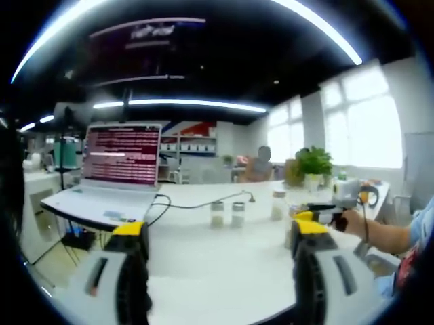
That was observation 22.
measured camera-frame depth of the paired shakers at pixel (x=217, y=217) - 46.2 cm.
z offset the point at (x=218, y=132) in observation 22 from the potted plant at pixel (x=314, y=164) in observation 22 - 467.8 cm.
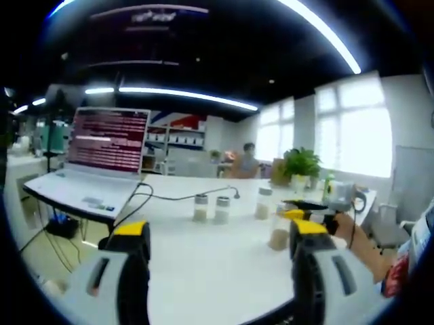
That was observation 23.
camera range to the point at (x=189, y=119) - 537.8 cm.
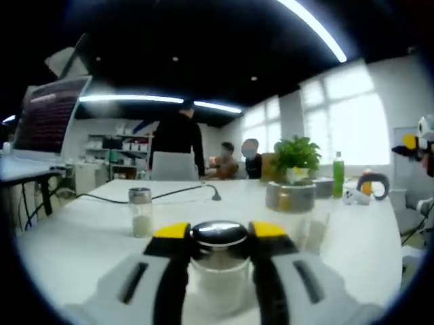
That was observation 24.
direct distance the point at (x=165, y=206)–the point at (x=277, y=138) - 321.3 cm.
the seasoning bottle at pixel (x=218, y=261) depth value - 7.5 cm.
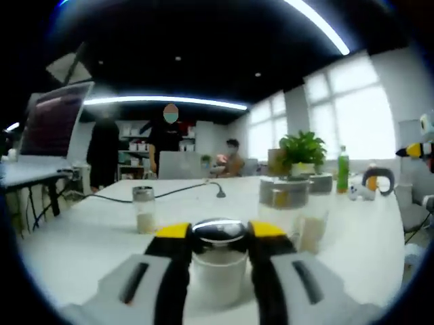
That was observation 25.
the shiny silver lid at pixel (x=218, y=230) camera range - 9.6 cm.
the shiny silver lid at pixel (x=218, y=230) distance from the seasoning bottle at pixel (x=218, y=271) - 3.6 cm.
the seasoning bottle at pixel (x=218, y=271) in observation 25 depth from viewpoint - 8.5 cm.
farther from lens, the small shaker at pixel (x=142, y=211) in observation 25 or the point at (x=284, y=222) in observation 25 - The small shaker at pixel (x=142, y=211) in observation 25.
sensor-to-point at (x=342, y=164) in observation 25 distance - 45.7 cm.
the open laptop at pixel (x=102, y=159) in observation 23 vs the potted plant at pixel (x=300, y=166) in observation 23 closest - The open laptop.
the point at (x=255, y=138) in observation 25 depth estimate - 416.6 cm.
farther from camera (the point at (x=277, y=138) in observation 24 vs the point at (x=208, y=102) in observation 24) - The point at (x=208, y=102) in observation 24.
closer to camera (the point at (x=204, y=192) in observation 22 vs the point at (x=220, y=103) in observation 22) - The point at (x=204, y=192) in observation 22.
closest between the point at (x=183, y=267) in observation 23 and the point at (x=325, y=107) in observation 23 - The point at (x=183, y=267) in observation 23.
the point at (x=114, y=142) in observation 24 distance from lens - 290.4 cm.
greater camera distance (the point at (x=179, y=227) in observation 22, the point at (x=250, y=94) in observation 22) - The point at (x=250, y=94) in observation 22.
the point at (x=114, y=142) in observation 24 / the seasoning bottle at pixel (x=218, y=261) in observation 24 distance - 400.8 cm.
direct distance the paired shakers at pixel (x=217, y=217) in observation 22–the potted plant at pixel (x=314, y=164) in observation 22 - 94.2 cm.
